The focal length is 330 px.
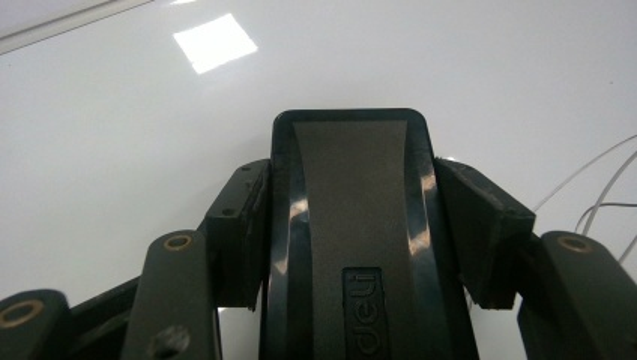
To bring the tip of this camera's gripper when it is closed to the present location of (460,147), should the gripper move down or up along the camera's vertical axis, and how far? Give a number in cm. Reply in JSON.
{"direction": "up", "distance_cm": 2.2}

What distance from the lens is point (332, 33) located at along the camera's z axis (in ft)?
0.583

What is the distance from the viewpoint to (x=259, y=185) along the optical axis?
0.085m

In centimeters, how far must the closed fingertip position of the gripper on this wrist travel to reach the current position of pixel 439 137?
5.9

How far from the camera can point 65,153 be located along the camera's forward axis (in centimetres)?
13.8

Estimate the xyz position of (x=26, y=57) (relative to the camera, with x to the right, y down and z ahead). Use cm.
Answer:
(-14.9, -6.2, 16.5)

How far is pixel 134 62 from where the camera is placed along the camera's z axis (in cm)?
16.4

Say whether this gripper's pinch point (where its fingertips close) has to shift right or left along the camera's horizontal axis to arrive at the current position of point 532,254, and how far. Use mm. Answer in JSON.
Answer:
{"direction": "right", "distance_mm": 35}

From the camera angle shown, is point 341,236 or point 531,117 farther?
point 531,117

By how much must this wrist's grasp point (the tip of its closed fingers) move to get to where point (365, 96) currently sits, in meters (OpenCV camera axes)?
(0.013, -0.047, 0.043)

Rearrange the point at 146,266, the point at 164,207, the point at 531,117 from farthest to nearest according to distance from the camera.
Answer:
the point at 531,117 > the point at 164,207 > the point at 146,266

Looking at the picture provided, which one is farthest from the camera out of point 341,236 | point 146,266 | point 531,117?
point 531,117

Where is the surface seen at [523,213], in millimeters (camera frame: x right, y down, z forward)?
(43, 7, 67)

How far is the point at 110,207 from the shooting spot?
126mm

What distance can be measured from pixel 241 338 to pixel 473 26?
0.639ft

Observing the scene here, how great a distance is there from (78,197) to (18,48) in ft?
0.338

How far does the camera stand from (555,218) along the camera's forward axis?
125mm

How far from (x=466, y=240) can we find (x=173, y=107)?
0.136m

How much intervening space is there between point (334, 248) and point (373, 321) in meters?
0.019

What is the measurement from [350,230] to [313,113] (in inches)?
1.59

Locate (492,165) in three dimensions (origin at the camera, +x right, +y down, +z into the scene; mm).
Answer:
(73, -6, 136)

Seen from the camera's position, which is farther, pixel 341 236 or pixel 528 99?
pixel 528 99

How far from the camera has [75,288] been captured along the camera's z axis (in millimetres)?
111

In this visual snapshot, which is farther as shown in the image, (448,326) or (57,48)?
(57,48)

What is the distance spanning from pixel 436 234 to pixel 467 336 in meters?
0.024

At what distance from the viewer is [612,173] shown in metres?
0.135

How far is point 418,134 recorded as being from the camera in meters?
0.098
